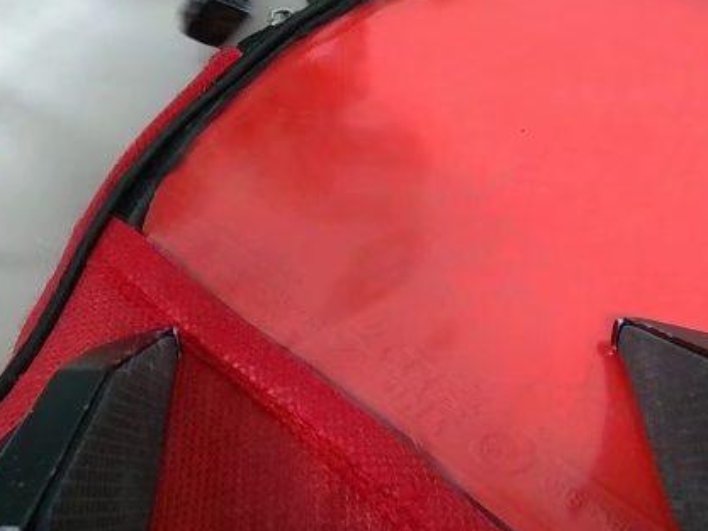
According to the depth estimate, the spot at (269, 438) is 9.8 cm from the camera.
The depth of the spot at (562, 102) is 13.2 cm.
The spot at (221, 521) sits 9.2 cm from the camera.
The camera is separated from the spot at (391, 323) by 11.1 cm.
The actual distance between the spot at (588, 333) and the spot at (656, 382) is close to 2.1 cm.
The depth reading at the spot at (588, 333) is 10.7 cm.
